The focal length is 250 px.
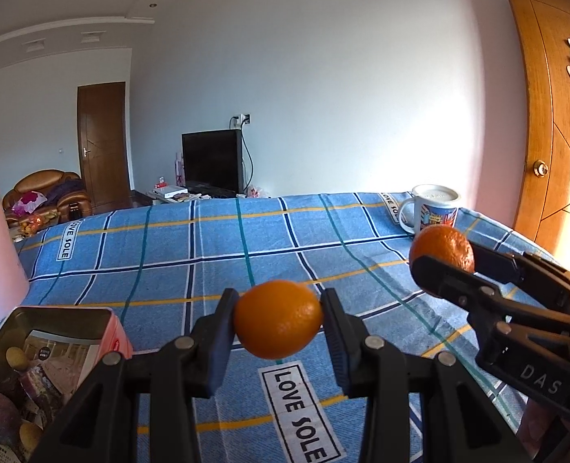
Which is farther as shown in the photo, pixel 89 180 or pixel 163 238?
pixel 89 180

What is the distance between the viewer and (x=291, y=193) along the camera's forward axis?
1580 millimetres

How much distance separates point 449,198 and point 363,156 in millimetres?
893

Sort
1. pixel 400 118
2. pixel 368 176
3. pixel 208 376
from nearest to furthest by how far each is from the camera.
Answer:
pixel 208 376, pixel 400 118, pixel 368 176

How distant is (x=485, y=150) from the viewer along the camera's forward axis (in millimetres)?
780

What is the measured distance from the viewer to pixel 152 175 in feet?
10.015

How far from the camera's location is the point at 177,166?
223.6 centimetres

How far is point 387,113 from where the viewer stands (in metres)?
1.040

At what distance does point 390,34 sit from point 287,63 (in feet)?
2.206

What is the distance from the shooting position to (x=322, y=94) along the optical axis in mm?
1226

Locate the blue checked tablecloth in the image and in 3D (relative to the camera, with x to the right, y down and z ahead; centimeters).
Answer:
[213, 263], at (-9.8, 4.4, 33.3)

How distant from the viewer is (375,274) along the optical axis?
0.318 m

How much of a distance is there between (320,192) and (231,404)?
1.363 metres

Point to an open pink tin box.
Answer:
(34, 382)

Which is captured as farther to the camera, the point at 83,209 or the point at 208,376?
the point at 83,209

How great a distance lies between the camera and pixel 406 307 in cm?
24.9

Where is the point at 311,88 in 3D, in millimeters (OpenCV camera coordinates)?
(158, -818, 1255)

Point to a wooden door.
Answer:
[552, 116]

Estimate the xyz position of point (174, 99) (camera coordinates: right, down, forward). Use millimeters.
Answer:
(-1170, -1418, 2212)

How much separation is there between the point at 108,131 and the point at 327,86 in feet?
12.540
